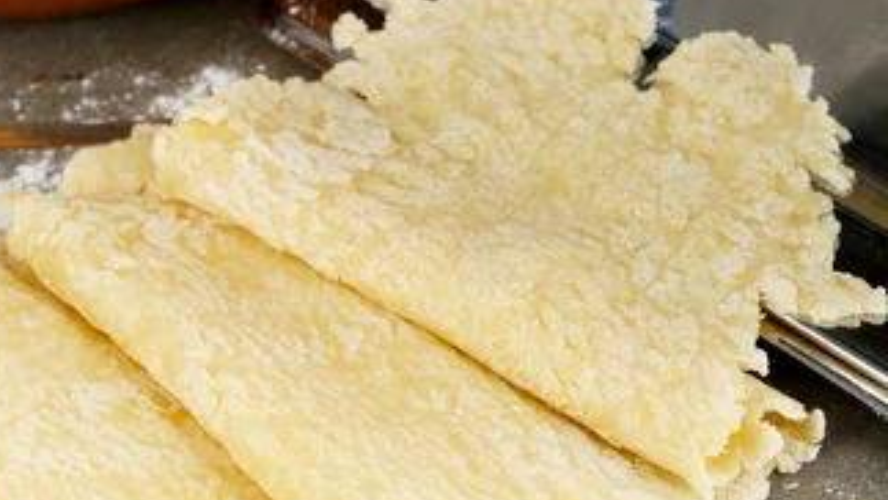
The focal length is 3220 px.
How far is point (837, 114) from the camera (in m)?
0.64
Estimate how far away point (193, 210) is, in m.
0.61
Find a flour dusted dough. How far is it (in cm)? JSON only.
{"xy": [364, 424], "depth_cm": 56.2}
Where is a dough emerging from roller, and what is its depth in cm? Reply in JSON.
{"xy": [559, 204], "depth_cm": 61.2}
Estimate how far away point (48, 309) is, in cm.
59.7
